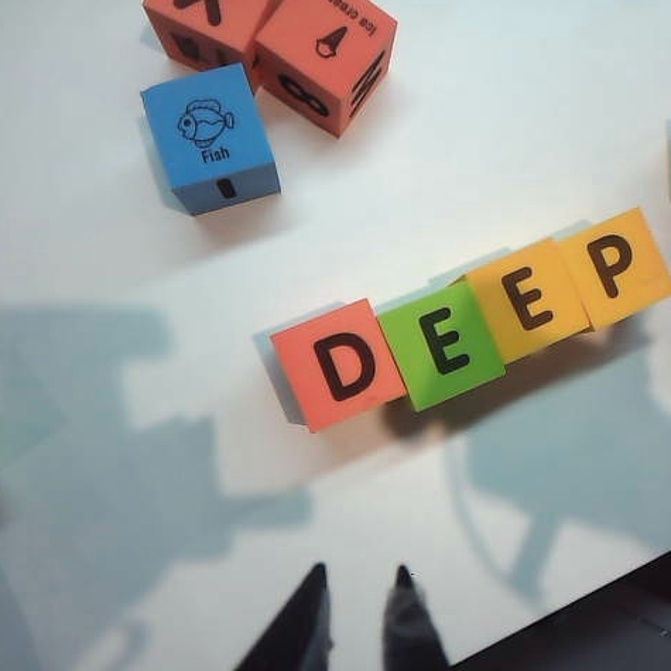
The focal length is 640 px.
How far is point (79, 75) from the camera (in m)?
0.345
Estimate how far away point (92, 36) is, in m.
0.347
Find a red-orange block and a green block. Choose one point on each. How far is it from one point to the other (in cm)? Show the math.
Red-orange block: at (336, 360), depth ≈ 30.5 cm
Green block: at (437, 335), depth ≈ 31.4 cm
Offset in the image plane ≈ 5.0 cm
Depth offset = 31.4 - 30.5 = 0.9 cm
Straight-line distance = √(offset in the image plane² + depth offset²) = √(5.0² + 0.9²) = 5.1 cm
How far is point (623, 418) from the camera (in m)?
0.377
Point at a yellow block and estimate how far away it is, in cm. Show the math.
Pixel: (613, 260)
Opposite edges: (598, 225), (636, 310)
Apparent span = √((636 - 598)² + (310 - 225)²) = 93 px
Physical span ≈ 4.8 cm
Depth = focal length · physical span / apparent span = 640 · 4.8 / 93 = 33.0 cm
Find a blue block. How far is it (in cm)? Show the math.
Pixel: (205, 123)
Opposite edges: (191, 76), (230, 204)
Apparent span = √((230 - 191)² + (204 - 76)²) = 134 px
Physical span ≈ 6.4 cm
Depth = focal length · physical span / apparent span = 640 · 6.4 / 134 = 30.6 cm
